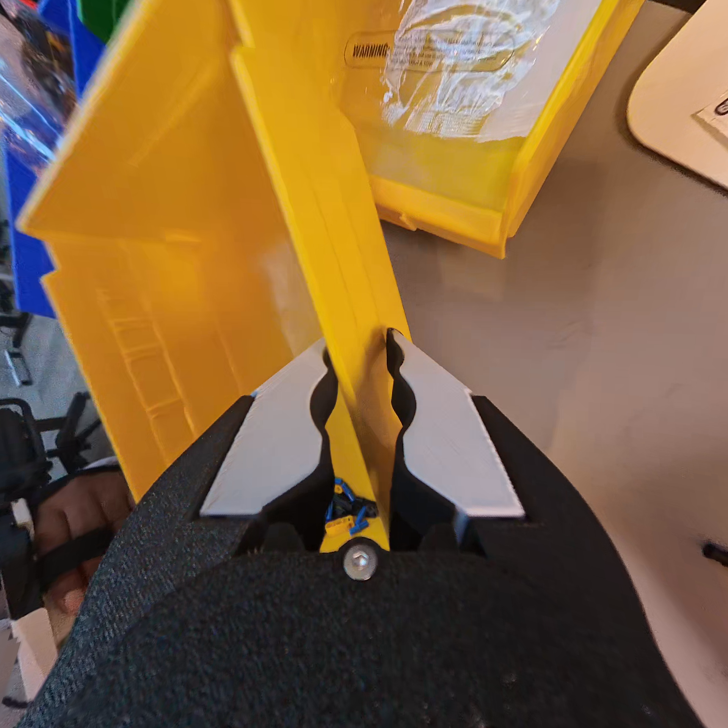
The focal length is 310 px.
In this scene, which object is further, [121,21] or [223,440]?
[121,21]

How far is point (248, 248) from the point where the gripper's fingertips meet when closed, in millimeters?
131

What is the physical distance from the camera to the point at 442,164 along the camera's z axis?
0.193 m

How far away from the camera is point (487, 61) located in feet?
0.588

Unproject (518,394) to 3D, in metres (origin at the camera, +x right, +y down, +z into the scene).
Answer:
(0.102, 0.020, 0.202)

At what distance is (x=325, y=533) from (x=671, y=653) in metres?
0.217

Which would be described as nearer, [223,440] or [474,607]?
[474,607]

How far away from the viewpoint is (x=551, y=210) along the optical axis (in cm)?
19.0

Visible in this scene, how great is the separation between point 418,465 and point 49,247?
0.825 ft

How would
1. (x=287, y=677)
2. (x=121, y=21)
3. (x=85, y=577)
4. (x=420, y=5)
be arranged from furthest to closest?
(x=121, y=21) > (x=85, y=577) > (x=420, y=5) > (x=287, y=677)

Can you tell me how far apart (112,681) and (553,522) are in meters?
0.075

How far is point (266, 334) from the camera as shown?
0.792 ft

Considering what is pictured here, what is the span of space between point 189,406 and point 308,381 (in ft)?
0.610

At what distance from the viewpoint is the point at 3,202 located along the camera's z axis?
277.5 cm

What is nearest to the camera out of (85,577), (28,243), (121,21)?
(85,577)

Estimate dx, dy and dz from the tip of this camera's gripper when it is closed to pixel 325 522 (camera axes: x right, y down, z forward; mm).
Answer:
(-32, 147, 102)

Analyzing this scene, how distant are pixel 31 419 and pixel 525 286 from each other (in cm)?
249.0

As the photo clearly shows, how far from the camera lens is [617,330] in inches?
6.93

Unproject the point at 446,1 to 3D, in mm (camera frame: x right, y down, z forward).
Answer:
(51, -224, 189)

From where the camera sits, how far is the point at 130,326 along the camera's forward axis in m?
0.215

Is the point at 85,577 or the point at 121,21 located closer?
the point at 85,577

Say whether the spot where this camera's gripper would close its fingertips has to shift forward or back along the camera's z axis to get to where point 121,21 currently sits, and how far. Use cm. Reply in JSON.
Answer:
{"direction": "forward", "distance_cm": 14.1}

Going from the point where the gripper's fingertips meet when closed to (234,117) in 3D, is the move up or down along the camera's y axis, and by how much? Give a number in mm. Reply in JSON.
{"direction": "up", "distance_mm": 107}

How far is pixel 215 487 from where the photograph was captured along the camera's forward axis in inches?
2.66

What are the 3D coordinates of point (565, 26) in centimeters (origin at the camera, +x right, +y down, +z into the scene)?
(9.7, -16.2, 14.7)

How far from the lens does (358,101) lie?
0.231 meters

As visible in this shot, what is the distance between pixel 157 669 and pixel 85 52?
462mm
